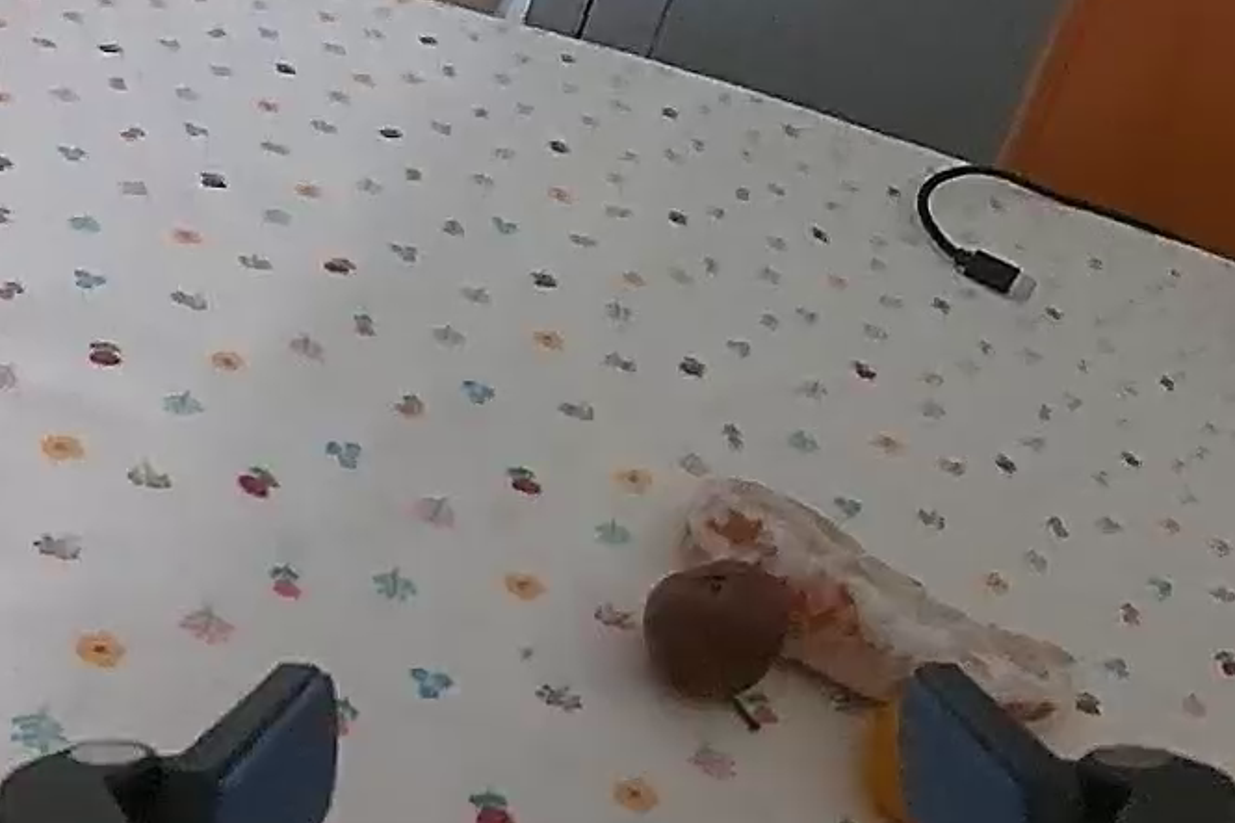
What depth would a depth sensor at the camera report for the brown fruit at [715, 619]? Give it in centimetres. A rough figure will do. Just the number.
24
